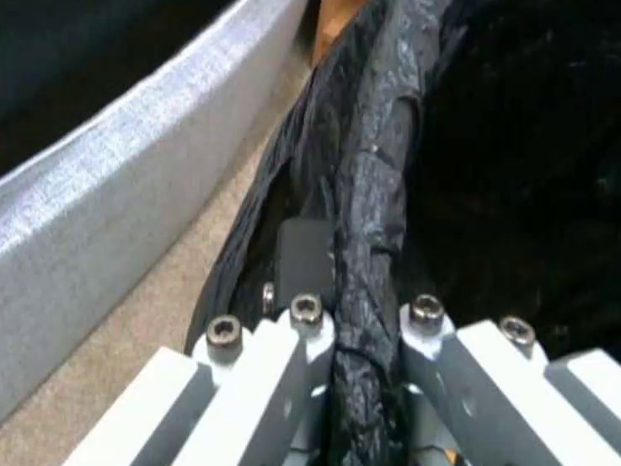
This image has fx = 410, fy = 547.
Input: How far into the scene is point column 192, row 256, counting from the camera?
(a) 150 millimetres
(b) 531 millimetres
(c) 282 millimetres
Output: b
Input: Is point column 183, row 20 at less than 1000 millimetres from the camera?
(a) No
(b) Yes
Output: b
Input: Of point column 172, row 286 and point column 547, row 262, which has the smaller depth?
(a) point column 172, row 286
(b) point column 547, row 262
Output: b
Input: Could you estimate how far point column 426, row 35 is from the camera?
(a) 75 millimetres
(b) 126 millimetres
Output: b
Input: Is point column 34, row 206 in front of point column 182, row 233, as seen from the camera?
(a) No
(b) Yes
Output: b
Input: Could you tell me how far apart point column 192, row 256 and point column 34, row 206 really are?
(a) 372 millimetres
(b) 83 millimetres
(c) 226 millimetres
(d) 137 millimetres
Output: c
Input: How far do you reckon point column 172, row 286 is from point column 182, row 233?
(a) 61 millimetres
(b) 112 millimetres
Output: a
